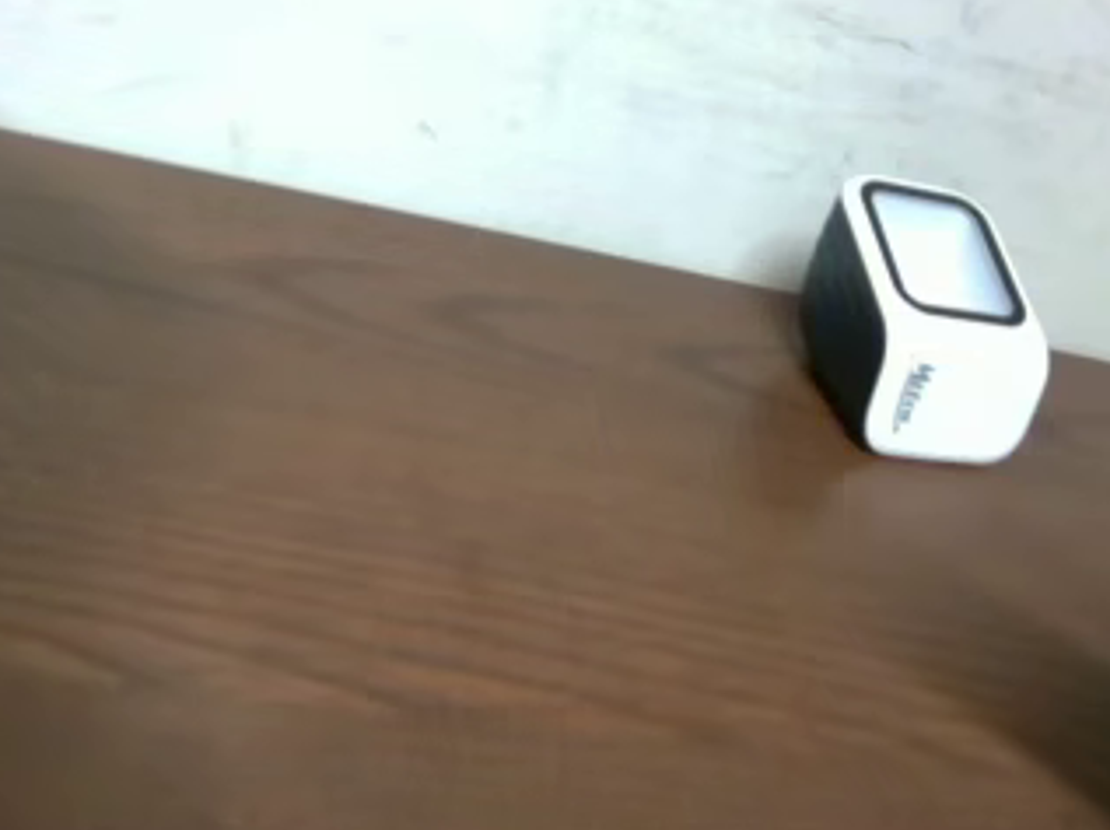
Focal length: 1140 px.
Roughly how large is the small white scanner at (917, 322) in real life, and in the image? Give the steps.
Actual size ~ 11.7 cm
Opposite edges: (802, 299), (1045, 348)
Size in pixels = sqrt((1045 - 802)**2 + (348 - 299)**2) = 248 px
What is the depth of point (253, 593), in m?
0.341
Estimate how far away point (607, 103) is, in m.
0.556
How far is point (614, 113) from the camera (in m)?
0.560
